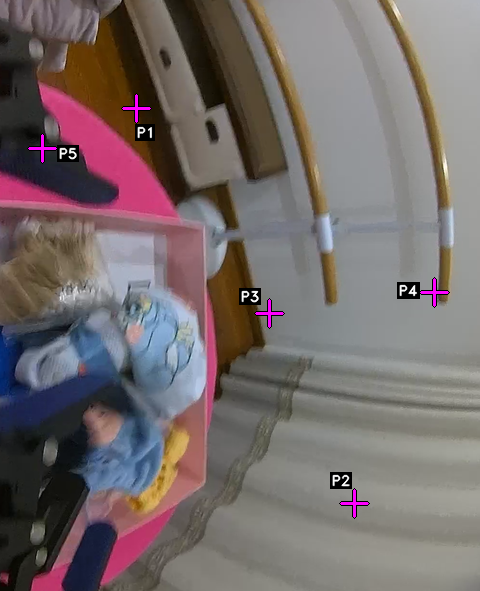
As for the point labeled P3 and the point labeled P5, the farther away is the point labeled P3.
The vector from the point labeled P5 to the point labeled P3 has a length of 178.3cm.
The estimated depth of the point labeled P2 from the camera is 80.9cm.
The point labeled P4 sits 124.2cm from the camera.
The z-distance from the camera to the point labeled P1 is 113.8cm.
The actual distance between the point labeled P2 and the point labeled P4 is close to 97.3cm.
